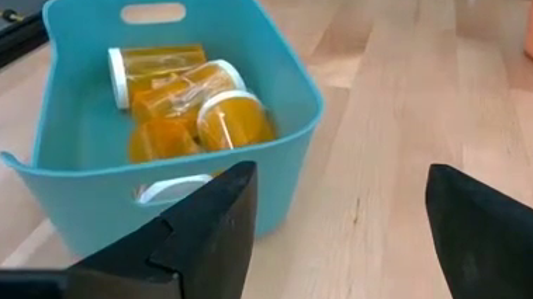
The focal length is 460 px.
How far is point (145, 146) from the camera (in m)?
0.28
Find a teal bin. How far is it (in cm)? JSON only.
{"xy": [79, 194], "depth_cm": 19.3}
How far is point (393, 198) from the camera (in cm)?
30.3
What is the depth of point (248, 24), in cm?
35.5
